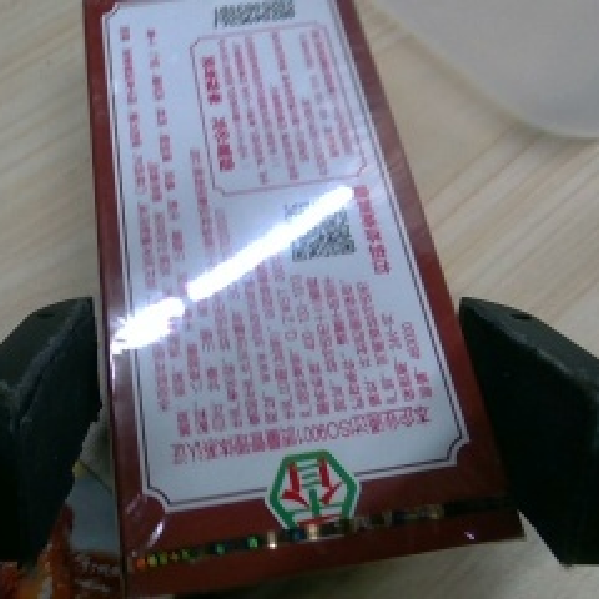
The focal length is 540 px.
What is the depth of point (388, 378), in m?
0.086
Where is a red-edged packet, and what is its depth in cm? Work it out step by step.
Location: (305, 460)
Edge pixels: (103, 300), (437, 262)
Apparent size = √((437 − 103)² + (300 − 262)²) = 336 px
True size ≈ 5.6 cm
Depth = focal length × true size ÷ apparent size = 540 × 5.6 ÷ 336 = 9.0 cm
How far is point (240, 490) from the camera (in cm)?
8.6
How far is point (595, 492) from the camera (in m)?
0.065
